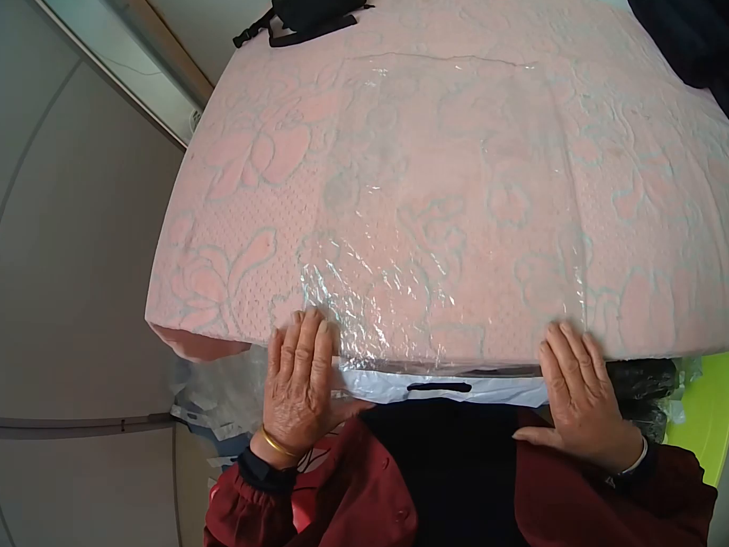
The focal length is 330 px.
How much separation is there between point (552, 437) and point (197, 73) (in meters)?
1.219

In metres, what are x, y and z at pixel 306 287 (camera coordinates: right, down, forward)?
(-0.063, 0.015, 0.349)

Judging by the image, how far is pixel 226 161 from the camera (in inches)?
16.60

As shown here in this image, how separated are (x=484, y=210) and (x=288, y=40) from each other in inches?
18.33

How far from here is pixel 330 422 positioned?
0.337 metres

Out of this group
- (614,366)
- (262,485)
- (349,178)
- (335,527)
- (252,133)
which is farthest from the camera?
(614,366)

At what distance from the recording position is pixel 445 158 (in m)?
0.359

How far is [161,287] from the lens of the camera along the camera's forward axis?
38.9 cm

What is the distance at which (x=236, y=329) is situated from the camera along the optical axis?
35.4cm

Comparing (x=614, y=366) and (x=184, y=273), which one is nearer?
(x=184, y=273)

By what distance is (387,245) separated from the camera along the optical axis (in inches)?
13.58

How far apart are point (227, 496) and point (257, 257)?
29.2cm

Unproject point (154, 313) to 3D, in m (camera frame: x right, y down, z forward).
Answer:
(-0.293, 0.054, 0.382)

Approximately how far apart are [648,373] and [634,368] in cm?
5.0

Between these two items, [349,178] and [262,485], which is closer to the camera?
[262,485]

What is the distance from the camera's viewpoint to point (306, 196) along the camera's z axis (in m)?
0.382

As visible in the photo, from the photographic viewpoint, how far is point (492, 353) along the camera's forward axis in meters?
0.299

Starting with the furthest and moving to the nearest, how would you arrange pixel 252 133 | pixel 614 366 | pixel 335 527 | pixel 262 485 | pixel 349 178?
pixel 614 366, pixel 252 133, pixel 349 178, pixel 262 485, pixel 335 527

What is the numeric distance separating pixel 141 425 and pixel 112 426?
138 millimetres

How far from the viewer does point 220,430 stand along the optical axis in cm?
91.8

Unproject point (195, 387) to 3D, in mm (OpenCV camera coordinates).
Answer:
(-620, 413, 1019)

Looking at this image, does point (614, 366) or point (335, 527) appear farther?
point (614, 366)

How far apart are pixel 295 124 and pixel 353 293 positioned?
0.843 feet
